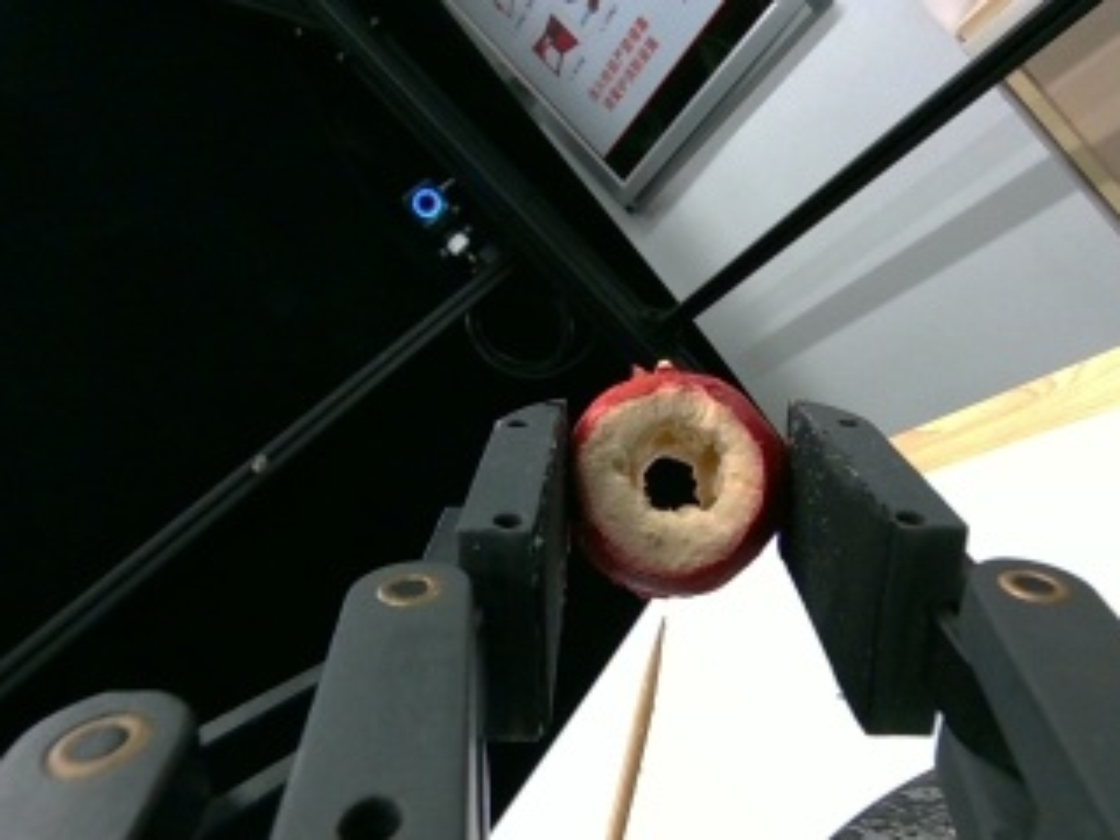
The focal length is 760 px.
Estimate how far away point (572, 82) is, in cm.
169.1
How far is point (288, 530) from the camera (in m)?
1.284
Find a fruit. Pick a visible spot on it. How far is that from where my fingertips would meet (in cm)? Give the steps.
Where the fingertips would meet: at (678, 463), depth ~ 11.2 cm
Fruit: at (687, 551), depth ~ 9.0 cm
Forward = object depth - fingertip depth = 9.0 - 11.2 = -2.2 cm
Right of the fingertips ~ -0.1 cm
Down from the fingertips ~ 0.9 cm
Distance = sqrt(forward**2 + right**2 + down**2) = sqrt((-2.2)**2 + (-0.1)**2 + 0.9**2) = 2.4 cm
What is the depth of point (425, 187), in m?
1.593
